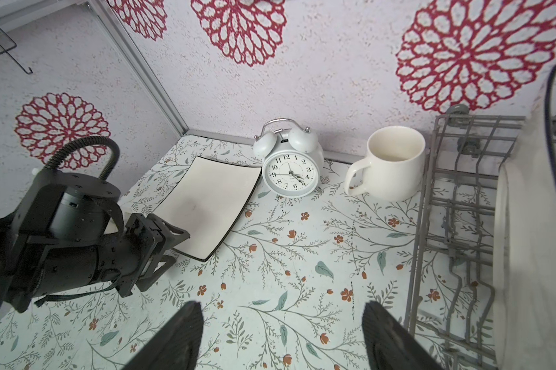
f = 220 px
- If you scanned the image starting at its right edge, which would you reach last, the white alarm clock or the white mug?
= the white alarm clock
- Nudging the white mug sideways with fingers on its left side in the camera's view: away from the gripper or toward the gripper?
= away from the gripper
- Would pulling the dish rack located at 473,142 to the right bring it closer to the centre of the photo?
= no
